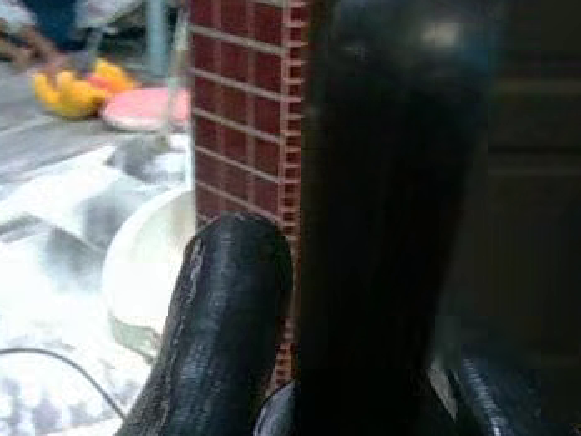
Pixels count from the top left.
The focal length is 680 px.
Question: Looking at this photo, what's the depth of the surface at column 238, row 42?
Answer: Roughly 793 millimetres from the viewpoint.

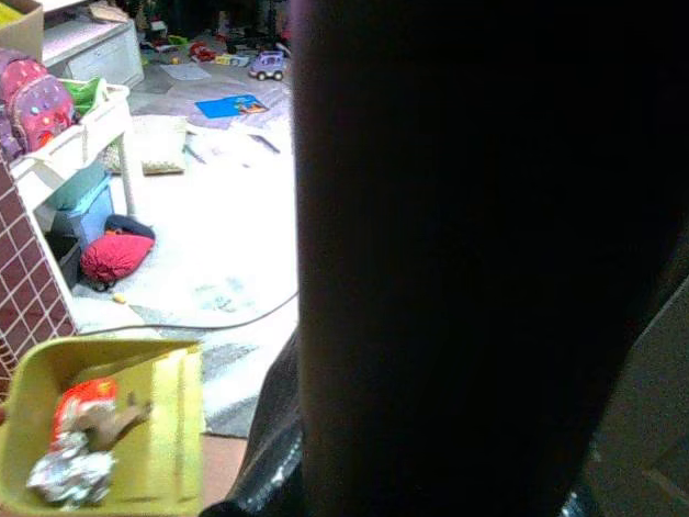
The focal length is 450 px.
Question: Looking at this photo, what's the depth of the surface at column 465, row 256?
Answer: Roughly 61 millimetres from the viewpoint.

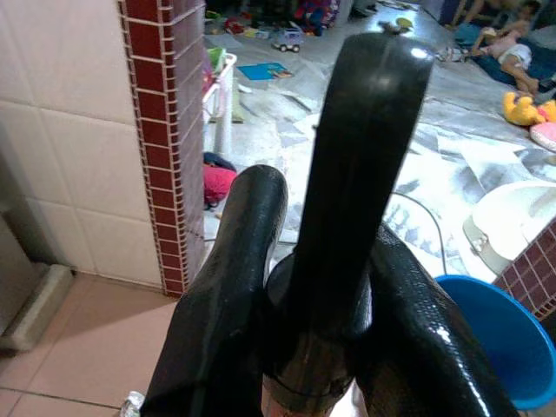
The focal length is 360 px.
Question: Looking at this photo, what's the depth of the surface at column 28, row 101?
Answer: Roughly 621 millimetres from the viewpoint.

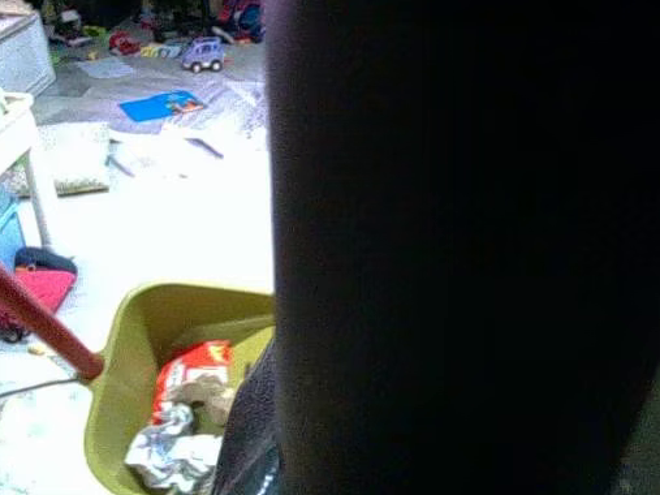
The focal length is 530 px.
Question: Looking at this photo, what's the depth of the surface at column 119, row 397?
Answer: Roughly 551 millimetres from the viewpoint.

